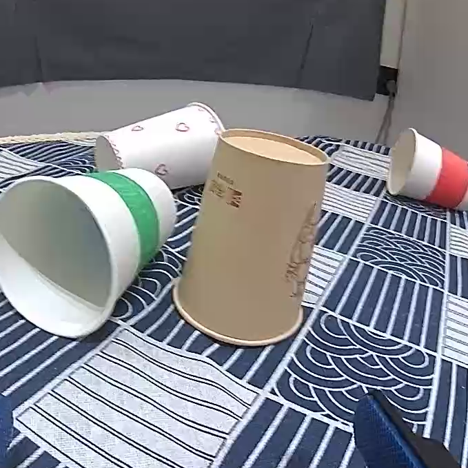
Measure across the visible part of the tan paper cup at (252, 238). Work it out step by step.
True span ~ 5.4 cm
Edge pixels: (195, 223), (312, 254)
Span in pixels = sqrt((312 - 195)**2 + (254 - 223)**2) = 121 px
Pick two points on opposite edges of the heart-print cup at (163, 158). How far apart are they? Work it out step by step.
True span ~ 6.0 cm
Edge pixels: (150, 117), (173, 190)
Span in pixels = sqrt((173 - 150)**2 + (190 - 117)**2) = 77 px
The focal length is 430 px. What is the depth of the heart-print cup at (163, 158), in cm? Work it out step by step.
Distance = focal length * true span / span in pixels = 430 * 6.0 / 77 = 33.5 cm
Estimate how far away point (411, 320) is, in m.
0.219
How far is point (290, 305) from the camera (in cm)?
19.3
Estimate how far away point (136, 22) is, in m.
0.888
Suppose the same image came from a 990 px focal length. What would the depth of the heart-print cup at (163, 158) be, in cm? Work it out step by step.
Distance = focal length * true span / span in pixels = 990 * 6.0 / 77 = 77.1 cm
